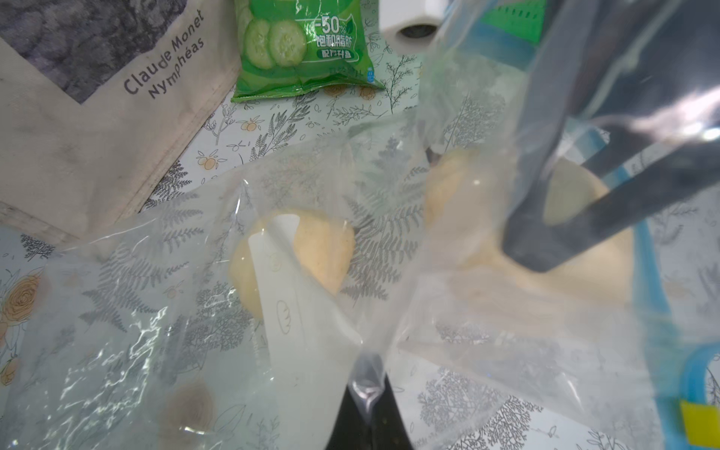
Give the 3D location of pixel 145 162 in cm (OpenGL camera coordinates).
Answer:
(-21.1, 5.5, -24.5)

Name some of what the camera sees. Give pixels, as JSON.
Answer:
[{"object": "zip-top bag", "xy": [449, 311]}]

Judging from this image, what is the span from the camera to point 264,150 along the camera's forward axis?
0.27 m

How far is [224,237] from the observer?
236mm

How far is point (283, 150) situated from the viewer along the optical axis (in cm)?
26.6

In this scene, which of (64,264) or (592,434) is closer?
(592,434)

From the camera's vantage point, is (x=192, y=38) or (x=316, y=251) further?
(x=192, y=38)

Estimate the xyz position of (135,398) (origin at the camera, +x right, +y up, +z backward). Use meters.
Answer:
(-0.176, -0.127, -0.195)

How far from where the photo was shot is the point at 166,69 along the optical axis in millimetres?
232

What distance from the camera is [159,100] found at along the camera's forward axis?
0.781ft

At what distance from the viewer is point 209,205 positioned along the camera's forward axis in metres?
0.25

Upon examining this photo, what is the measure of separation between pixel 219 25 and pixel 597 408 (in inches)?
17.91

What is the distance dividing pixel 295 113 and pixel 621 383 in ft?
1.17

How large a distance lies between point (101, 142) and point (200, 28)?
13.5 centimetres

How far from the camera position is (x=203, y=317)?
213mm

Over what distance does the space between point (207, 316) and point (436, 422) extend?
7.62 inches

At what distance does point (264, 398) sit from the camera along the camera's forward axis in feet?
0.62

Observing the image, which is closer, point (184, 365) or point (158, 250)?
point (184, 365)
